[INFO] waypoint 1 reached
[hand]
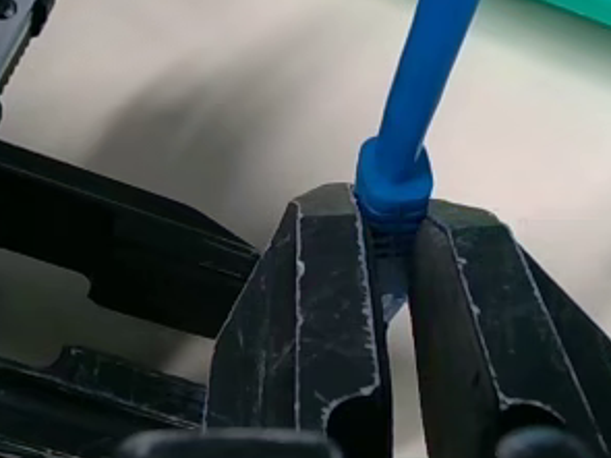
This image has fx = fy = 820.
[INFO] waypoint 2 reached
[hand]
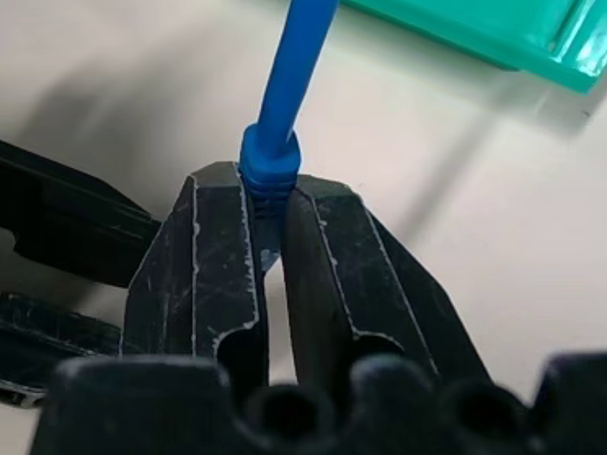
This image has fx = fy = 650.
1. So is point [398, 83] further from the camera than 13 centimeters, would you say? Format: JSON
{"result": true}
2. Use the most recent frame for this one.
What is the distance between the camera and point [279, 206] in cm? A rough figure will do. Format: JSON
{"result_cm": 11}
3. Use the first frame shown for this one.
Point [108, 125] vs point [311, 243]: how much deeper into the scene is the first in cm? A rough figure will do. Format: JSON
{"result_cm": 8}
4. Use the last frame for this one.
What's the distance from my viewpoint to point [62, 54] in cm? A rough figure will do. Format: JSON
{"result_cm": 17}
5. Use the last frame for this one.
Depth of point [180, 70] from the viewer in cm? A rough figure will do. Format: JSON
{"result_cm": 18}
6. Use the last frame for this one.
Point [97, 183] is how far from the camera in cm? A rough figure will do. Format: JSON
{"result_cm": 14}
